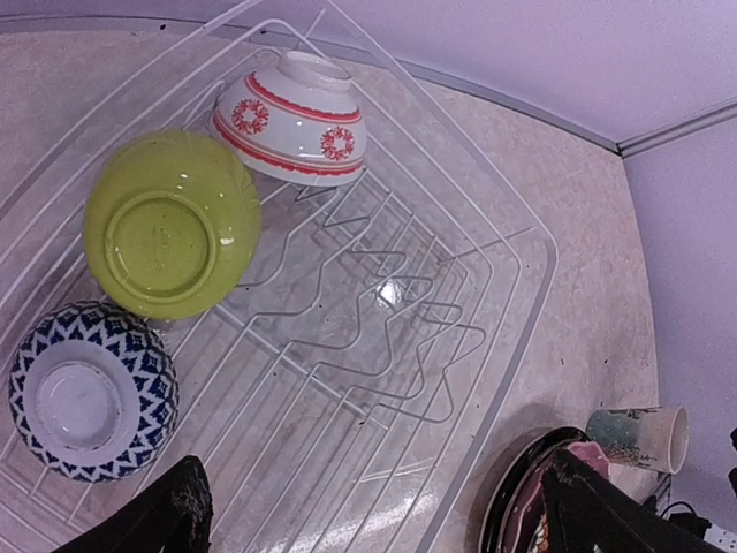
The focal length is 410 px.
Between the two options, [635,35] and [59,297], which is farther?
[635,35]

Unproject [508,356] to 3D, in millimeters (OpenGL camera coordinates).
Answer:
(155, -89, -433)

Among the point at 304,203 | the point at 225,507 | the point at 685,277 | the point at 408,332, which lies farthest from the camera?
the point at 685,277

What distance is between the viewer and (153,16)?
0.983 ft

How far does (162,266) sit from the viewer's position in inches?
7.36

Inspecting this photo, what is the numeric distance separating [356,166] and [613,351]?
1.772 feet

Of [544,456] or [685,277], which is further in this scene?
[685,277]

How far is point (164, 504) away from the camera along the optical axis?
0.071 metres

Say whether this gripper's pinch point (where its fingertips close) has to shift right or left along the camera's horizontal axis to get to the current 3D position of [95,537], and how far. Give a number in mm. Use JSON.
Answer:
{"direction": "left", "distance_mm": 53}

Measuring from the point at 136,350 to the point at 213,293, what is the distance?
5.6cm

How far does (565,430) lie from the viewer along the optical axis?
405 millimetres

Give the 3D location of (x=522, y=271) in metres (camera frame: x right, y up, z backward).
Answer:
(0.184, 0.007, -0.469)

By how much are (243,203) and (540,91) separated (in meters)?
0.526

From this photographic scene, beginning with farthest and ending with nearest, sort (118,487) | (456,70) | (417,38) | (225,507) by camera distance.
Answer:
(456,70), (417,38), (225,507), (118,487)

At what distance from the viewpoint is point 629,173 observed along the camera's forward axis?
2.541 ft

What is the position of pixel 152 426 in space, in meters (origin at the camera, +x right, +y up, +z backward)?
(-0.121, -0.083, -0.195)

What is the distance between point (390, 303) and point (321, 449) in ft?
0.464

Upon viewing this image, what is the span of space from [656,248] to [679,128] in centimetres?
26.6

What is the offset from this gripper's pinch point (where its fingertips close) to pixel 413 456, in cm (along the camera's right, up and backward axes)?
(4.0, -11.5, -25.6)

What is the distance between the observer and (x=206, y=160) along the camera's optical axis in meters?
0.192

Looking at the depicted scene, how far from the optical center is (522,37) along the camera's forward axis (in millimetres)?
409

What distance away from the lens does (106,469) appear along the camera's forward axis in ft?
0.572

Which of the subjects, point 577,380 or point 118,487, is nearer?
point 118,487

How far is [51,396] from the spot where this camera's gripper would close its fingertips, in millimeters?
174

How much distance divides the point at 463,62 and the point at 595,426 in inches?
20.81

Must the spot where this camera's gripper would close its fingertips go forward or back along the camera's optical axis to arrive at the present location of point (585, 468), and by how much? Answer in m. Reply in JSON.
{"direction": "back", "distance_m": 0.017}

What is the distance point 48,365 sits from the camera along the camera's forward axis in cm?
16.2
